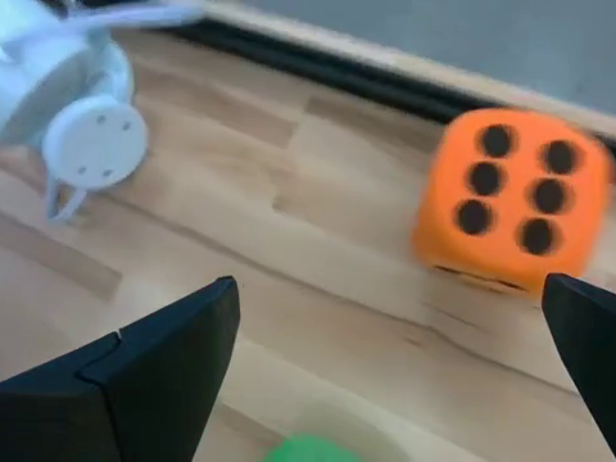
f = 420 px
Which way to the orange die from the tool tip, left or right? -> right
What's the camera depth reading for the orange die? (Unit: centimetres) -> 18.9
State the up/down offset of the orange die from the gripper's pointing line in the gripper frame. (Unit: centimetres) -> 1.1 up
